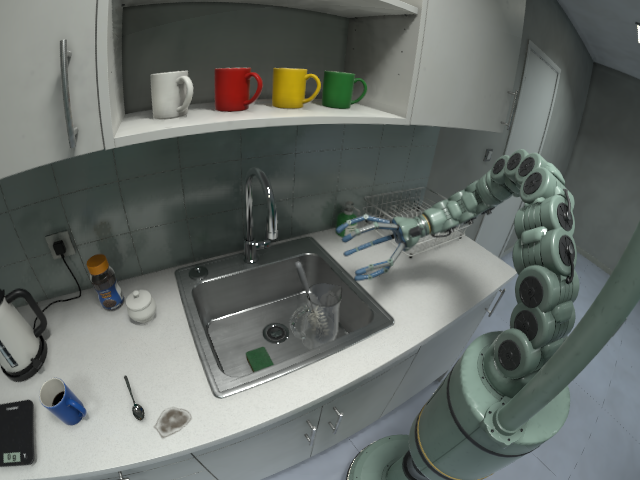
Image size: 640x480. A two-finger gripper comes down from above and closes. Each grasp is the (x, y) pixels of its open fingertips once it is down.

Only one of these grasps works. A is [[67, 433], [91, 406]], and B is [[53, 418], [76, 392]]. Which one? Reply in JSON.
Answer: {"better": "B", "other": "misses"}

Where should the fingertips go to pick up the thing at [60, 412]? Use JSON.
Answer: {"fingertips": [[53, 418], [76, 393]]}

